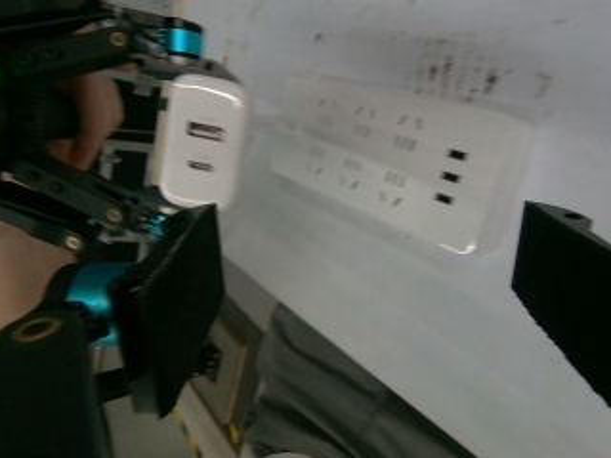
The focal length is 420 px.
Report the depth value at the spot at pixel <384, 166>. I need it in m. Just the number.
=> 0.291
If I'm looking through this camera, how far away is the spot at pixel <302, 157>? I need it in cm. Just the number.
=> 35.5
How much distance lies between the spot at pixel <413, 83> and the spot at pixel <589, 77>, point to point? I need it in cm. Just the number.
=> 11.7
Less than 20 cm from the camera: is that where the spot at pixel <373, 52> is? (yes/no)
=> No
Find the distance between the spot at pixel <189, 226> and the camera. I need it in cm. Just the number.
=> 8.9
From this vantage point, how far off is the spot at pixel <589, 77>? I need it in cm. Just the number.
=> 21.9
